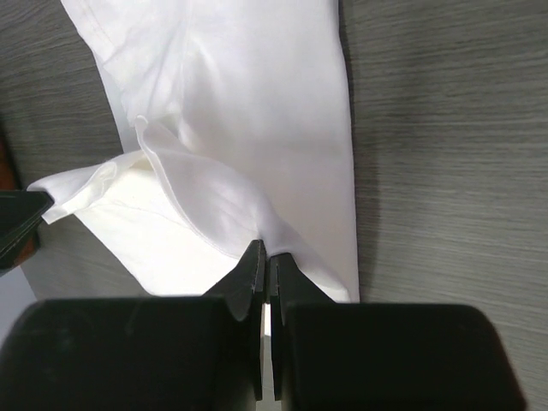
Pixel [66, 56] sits 0.308 metres from the camera.
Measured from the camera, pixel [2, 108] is 0.415 metres away.
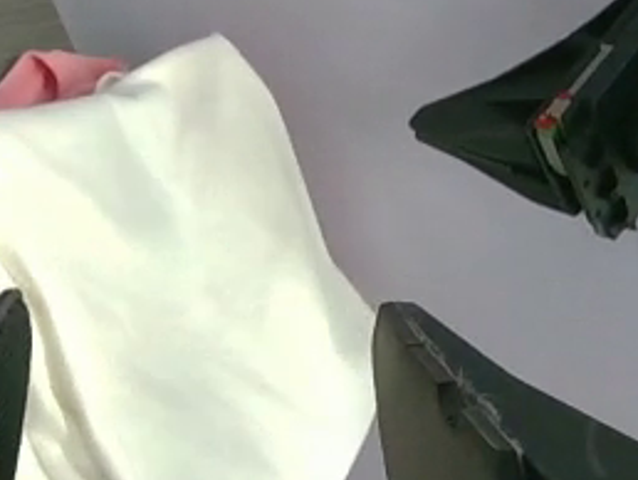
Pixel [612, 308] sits 0.516 metres from the camera.
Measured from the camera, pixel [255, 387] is 0.415 metres away.
